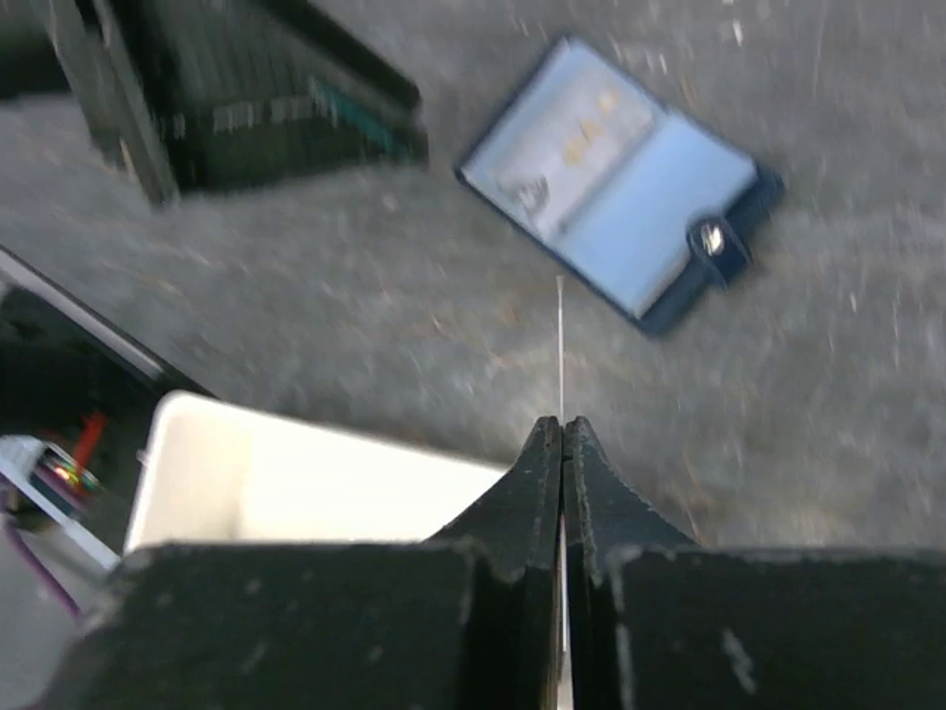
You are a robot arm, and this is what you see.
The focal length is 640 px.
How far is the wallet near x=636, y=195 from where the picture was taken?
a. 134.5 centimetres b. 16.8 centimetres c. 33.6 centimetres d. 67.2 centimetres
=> c
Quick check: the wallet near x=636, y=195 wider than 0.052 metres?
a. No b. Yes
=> b
